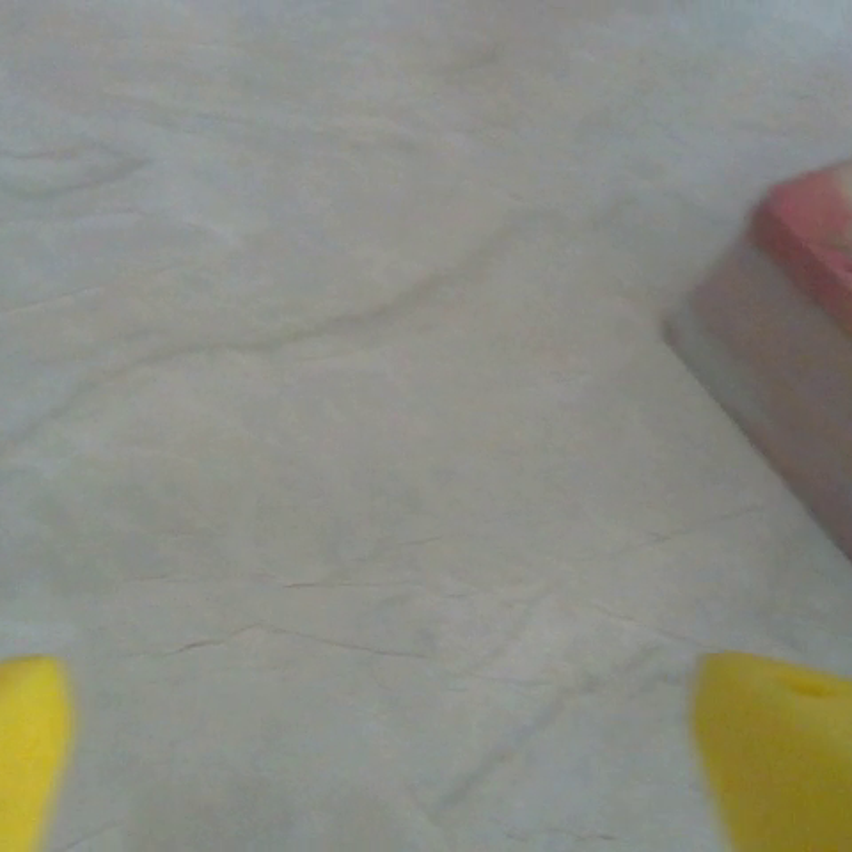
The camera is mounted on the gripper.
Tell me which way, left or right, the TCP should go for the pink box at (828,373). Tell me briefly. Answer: From what I can see, right.
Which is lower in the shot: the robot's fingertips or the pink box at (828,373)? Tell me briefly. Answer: In the shot, the robot's fingertips appear lower than the pink box at (828,373).
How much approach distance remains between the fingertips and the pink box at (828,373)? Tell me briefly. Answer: 18.5 cm ahead.
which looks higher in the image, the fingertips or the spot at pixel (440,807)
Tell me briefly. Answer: In the image, the fingertips appear higher than the spot at pixel (440,807).
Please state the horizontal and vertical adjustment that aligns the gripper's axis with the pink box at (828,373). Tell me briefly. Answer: Go 17.8 cm right and 2.7 cm down.
